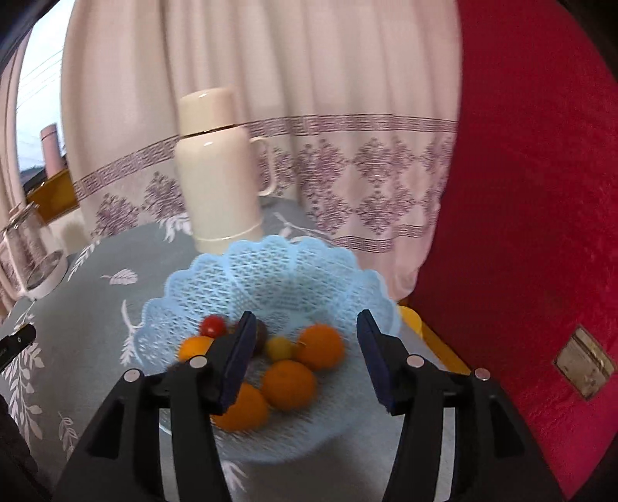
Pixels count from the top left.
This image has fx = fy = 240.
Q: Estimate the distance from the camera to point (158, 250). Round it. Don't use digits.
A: Thirty-seven centimetres
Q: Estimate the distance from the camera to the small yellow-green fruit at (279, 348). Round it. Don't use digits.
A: Eighteen centimetres
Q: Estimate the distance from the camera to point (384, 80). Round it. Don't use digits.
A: Fifty-one centimetres
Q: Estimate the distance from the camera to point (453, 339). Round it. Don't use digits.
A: Eighty-eight centimetres
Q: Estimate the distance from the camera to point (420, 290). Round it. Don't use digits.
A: One hundred four centimetres
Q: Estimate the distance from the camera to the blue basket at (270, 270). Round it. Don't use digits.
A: Twenty-six centimetres
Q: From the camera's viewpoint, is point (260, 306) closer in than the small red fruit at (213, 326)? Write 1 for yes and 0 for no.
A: 0
